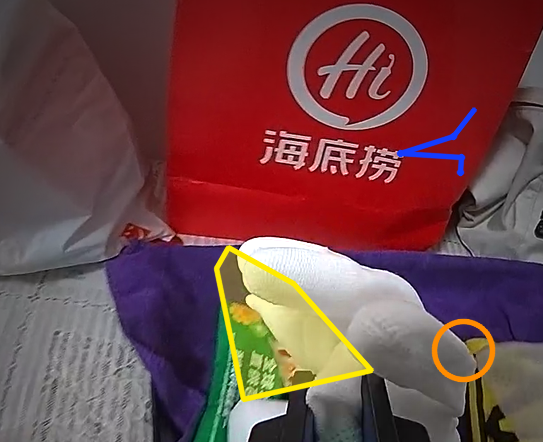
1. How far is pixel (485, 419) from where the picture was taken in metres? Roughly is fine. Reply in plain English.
In this image, the depth of pixel (485, 419) is roughly 0.23 m.
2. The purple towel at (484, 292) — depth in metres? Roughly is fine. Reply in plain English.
From the lens, the purple towel at (484, 292) is about 0.33 m away.
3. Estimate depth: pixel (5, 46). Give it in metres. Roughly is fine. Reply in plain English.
The depth of pixel (5, 46) is 0.16 m.
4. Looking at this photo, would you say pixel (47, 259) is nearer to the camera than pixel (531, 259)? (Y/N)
Y.
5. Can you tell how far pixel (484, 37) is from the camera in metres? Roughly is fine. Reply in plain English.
In this image, the depth of pixel (484, 37) is roughly 0.23 m.
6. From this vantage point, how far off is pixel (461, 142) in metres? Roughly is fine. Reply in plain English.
The estimated depth of pixel (461, 142) from the camera is 0.28 m.
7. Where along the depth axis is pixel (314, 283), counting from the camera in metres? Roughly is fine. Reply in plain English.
Pixel (314, 283) lies at roughly 0.13 m from the camera.
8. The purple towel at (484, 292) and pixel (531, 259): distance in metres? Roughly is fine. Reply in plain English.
A straight line from the purple towel at (484, 292) to pixel (531, 259) would be 0.06 m long.
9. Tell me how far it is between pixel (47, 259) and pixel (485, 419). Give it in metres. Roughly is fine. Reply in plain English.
As the crow flies, pixel (47, 259) to pixel (485, 419) is 0.30 m.
